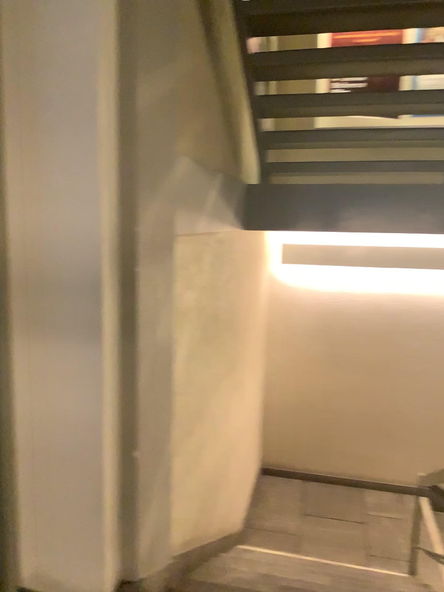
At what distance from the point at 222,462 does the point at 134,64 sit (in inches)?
98.2

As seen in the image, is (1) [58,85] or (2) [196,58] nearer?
(1) [58,85]

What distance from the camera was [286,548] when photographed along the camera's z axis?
3654mm

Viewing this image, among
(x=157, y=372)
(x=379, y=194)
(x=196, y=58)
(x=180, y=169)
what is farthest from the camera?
(x=379, y=194)

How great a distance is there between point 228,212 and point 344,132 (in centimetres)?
101

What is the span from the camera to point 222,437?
3230mm

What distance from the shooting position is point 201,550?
293 cm

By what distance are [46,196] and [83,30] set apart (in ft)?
1.80

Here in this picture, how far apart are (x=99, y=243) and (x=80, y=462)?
2.65 ft

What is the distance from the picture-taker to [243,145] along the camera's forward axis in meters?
3.35

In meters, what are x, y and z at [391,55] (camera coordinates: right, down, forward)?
(0.94, -1.29, 2.73)

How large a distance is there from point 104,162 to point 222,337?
177cm

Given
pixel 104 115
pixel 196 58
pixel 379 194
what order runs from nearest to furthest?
1. pixel 104 115
2. pixel 196 58
3. pixel 379 194

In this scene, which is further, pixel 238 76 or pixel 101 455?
pixel 238 76

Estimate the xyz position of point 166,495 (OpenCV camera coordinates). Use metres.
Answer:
(-0.23, 0.88, 2.10)

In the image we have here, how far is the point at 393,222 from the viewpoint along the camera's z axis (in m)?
3.64

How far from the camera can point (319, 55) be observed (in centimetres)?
280

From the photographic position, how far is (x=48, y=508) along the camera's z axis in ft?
6.12

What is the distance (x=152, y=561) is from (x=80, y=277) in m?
1.23

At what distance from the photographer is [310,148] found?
3.50 m

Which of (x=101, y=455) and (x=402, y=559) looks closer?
(x=101, y=455)

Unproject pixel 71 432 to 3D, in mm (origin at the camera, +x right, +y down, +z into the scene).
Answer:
(-543, 520, 1794)

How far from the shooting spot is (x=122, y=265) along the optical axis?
1729 millimetres
